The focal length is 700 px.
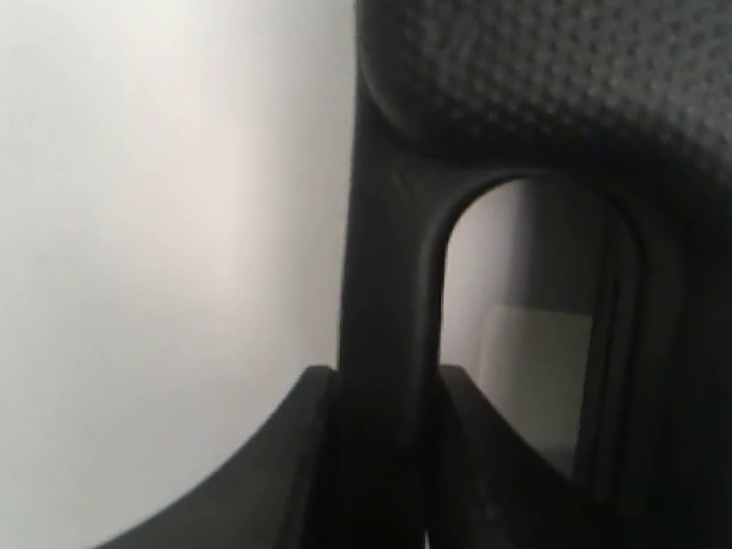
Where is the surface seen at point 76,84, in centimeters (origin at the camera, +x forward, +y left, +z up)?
(13.0, 5.3, 3.5)

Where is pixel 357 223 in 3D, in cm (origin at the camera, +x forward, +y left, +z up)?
(9.7, 0.1, 0.7)

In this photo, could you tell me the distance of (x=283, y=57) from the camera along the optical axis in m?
0.12

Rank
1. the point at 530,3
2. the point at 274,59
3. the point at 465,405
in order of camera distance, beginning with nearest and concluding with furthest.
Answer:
the point at 530,3 → the point at 465,405 → the point at 274,59

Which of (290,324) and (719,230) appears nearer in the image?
(719,230)

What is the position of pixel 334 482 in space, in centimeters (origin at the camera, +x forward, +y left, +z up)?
(10.2, 0.4, -3.0)

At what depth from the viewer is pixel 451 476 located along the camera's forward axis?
0.09 metres

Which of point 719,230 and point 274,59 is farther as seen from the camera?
point 274,59

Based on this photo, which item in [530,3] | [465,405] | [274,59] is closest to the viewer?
[530,3]

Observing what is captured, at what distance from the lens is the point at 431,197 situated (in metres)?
0.09

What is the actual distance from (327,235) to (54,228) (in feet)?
0.17

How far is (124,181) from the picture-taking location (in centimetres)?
13.3

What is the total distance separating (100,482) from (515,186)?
10.3 centimetres

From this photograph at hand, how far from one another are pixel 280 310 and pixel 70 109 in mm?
54

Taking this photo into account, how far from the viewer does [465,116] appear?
0.07 metres

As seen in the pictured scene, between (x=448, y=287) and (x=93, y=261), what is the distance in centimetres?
6.8

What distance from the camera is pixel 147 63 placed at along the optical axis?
12.8 centimetres

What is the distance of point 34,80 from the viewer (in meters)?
0.13

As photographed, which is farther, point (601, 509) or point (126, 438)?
point (126, 438)

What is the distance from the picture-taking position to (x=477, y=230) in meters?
0.13

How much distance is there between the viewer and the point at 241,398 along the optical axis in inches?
5.51

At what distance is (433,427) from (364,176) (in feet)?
0.12

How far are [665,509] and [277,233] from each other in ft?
0.26
